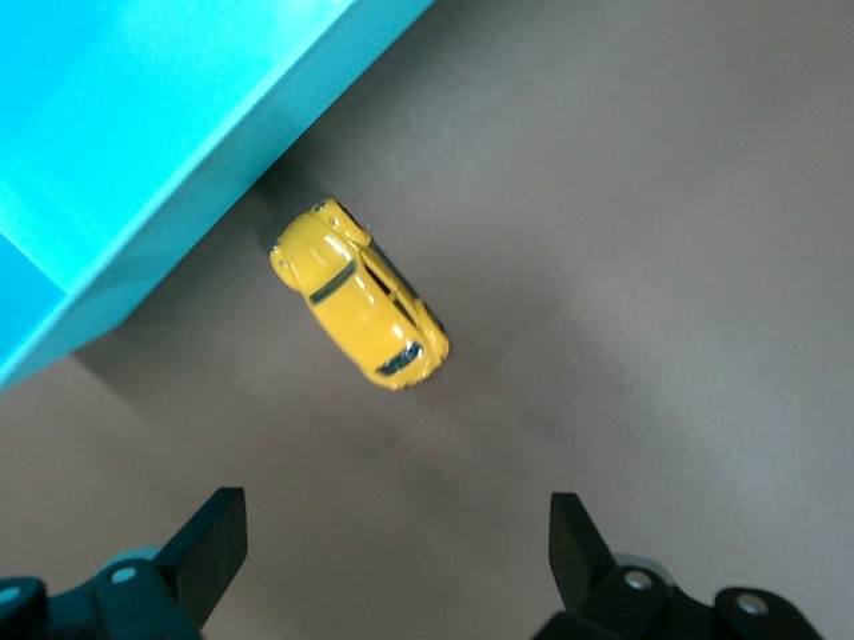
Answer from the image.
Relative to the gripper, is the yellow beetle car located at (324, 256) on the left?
Yes

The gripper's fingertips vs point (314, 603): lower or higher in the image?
Higher

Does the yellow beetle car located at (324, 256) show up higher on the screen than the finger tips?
Yes

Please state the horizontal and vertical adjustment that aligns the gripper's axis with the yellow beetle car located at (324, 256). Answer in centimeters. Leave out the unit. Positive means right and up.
-4.3, 8.8

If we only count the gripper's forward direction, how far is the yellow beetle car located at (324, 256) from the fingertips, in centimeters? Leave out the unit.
10.1

